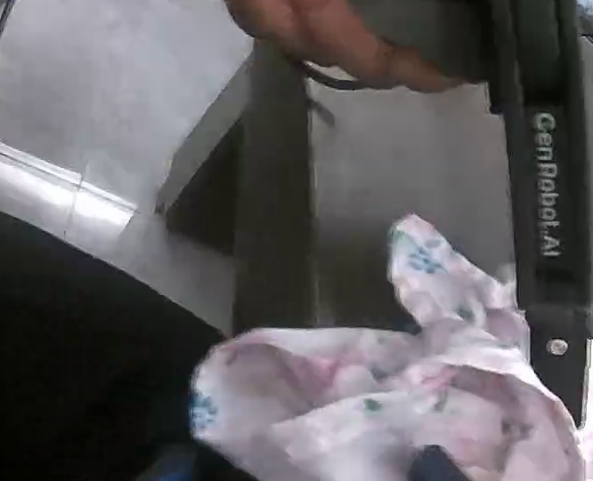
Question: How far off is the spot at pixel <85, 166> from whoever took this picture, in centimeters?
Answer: ~120.7cm.

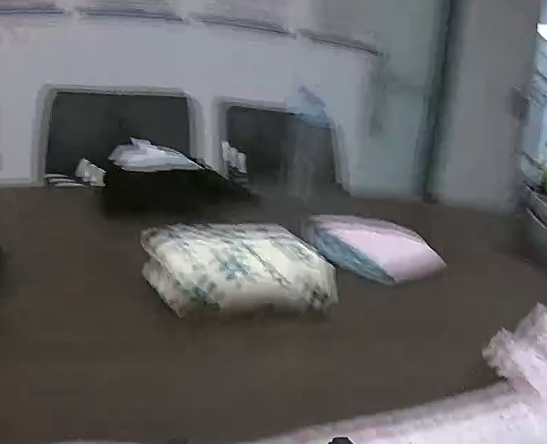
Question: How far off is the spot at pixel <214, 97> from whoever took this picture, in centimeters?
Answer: ~307.9cm.

